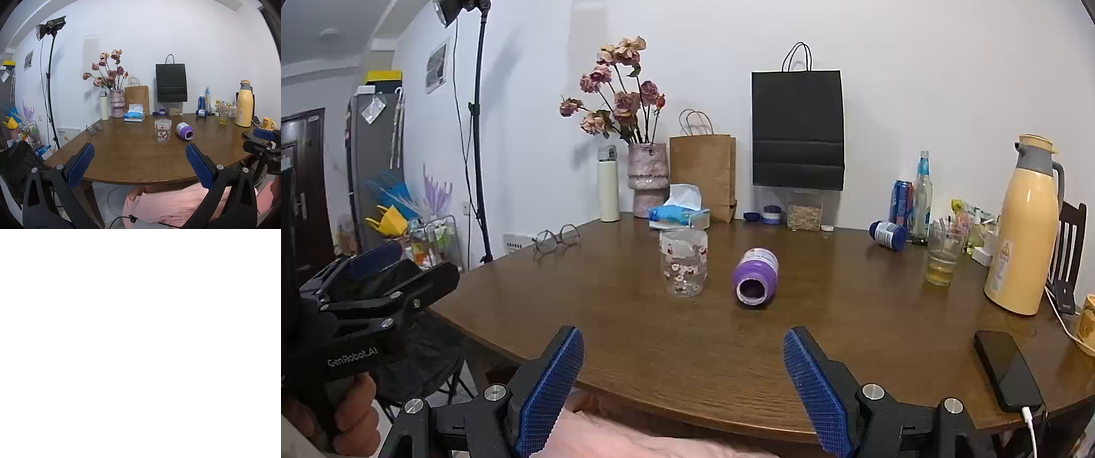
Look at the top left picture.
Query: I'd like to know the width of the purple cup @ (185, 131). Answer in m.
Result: It's about 0.065 m across.
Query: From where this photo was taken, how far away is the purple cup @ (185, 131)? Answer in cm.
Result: 42.6 cm.
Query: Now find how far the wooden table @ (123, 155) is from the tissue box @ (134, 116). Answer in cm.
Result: My estimate is 43.1 cm.
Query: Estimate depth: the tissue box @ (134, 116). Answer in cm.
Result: 77.5 cm from the camera.
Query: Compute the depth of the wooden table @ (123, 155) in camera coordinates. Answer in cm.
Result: It's roughly 36.2 cm from the lens.
